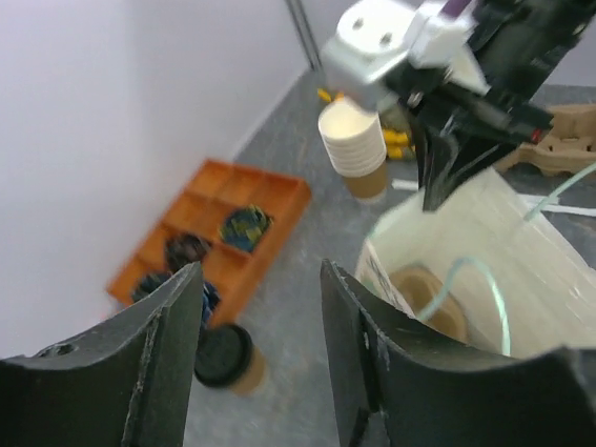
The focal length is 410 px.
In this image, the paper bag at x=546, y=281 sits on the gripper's right.
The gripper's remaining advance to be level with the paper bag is 8.5 centimeters.
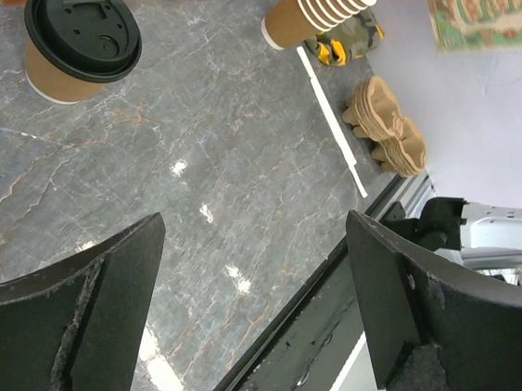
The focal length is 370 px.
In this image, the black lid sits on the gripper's left.
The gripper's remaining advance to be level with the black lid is 18.6 centimeters.
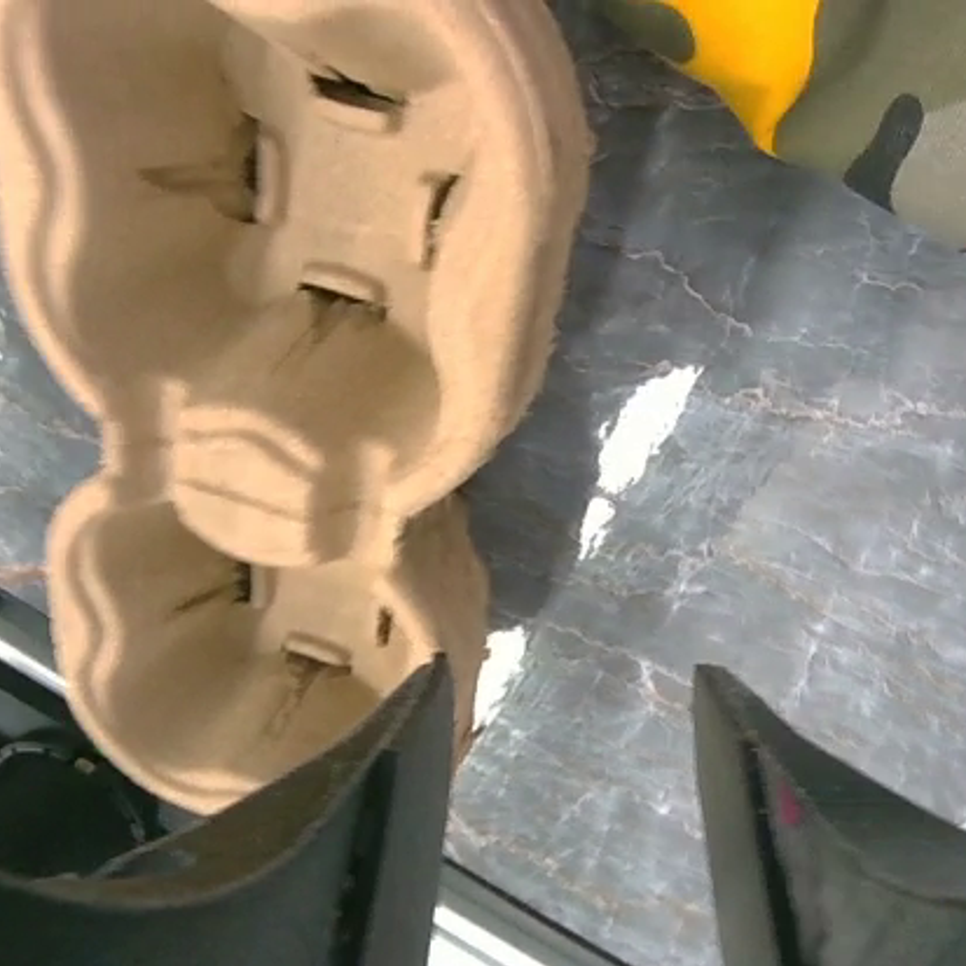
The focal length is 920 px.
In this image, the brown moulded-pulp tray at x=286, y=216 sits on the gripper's left.
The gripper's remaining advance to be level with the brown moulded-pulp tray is 11.0 centimeters.
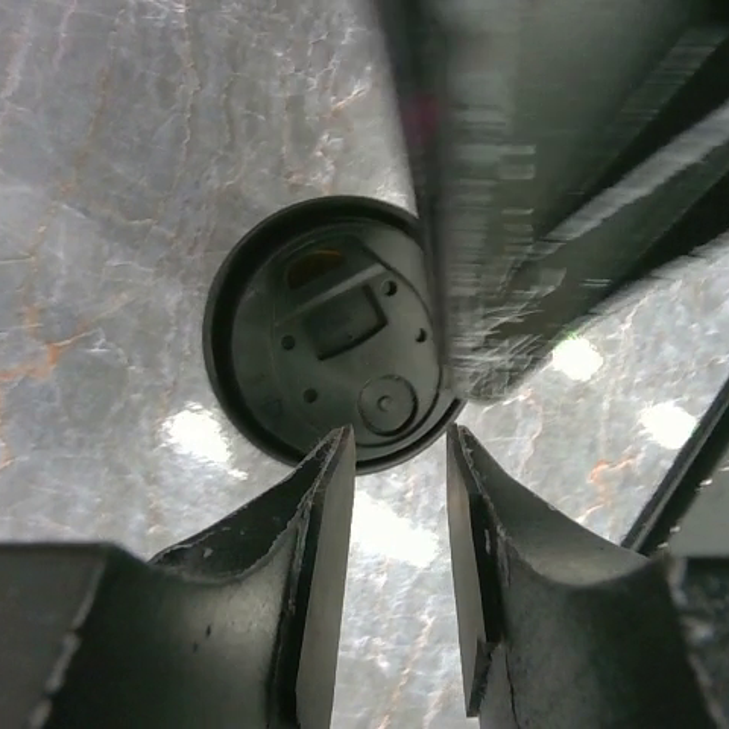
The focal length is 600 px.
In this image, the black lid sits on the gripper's left.
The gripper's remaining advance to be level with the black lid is 3.5 centimeters.
